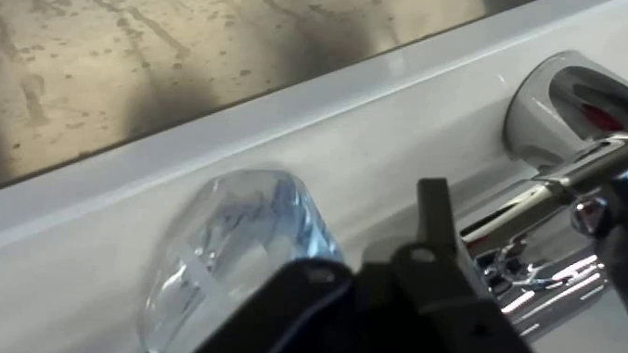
quick q: the spot at x=593, y=68 farther from cam than the spot at x=0, y=182? Answer: Yes.
Which is farther out, the spot at x=423, y=289 or the spot at x=350, y=164? Answer: spot at x=350, y=164
Camera distance of the spot at x=85, y=233? In m, please. Digits only. Answer: 0.200
Find the distance between the spot at x=226, y=116 and the camera. In m, please. Digits only. Answer: 0.221
Please report the distance between the lens and the spot at x=200, y=147. In m, please. Digits only. Answer: 0.211
